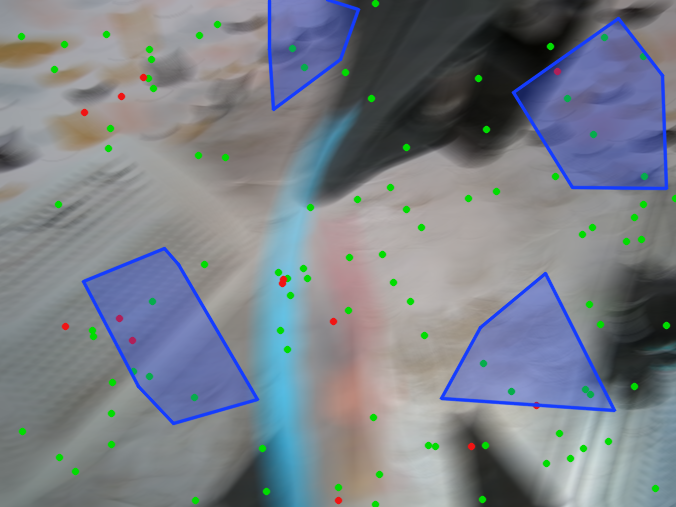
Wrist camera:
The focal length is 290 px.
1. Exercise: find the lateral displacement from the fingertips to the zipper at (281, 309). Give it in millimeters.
Left by 26 mm
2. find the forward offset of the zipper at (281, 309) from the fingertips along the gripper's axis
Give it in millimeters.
8 mm
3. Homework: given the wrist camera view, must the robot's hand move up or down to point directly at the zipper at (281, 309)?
Up
